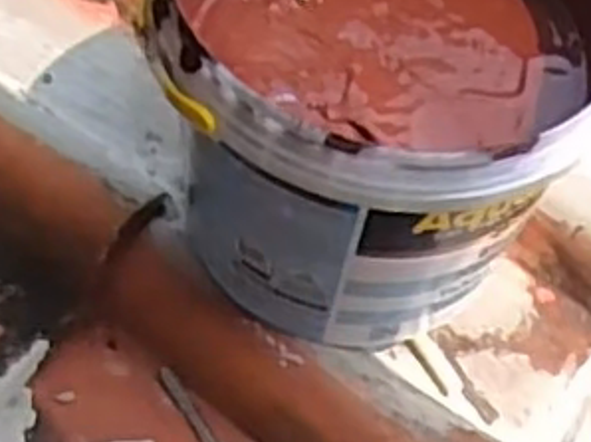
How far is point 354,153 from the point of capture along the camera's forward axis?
453 millimetres

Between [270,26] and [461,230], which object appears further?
[270,26]

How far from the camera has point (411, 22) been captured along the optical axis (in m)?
0.577

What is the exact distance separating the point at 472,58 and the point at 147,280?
20.7 cm

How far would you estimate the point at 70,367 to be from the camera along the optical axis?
645 millimetres

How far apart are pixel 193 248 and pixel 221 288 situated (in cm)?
2.6

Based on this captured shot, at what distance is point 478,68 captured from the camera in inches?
21.83

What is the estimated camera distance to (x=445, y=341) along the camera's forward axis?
0.661 metres

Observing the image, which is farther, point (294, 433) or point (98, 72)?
point (98, 72)

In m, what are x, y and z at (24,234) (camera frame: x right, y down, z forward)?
(-0.140, 0.007, 0.647)

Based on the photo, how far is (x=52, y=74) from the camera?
2.339 feet

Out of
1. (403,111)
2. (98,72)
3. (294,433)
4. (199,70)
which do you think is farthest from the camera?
(98,72)

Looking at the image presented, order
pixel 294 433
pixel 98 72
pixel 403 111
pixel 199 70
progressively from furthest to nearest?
pixel 98 72 > pixel 294 433 > pixel 403 111 > pixel 199 70

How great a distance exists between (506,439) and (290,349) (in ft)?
0.428

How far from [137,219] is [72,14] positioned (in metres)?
0.173

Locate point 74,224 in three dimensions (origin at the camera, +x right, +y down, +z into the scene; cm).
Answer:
(-11.4, 0.2, 64.2)

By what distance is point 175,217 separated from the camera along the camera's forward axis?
66.7cm

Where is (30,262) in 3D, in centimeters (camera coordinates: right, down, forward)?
(-13.7, 2.1, 64.6)

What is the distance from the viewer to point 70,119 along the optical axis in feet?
2.263

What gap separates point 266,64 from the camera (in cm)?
56.0

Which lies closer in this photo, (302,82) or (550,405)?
(302,82)

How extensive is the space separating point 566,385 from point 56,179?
0.970 ft

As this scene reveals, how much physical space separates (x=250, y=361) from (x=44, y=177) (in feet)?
0.473
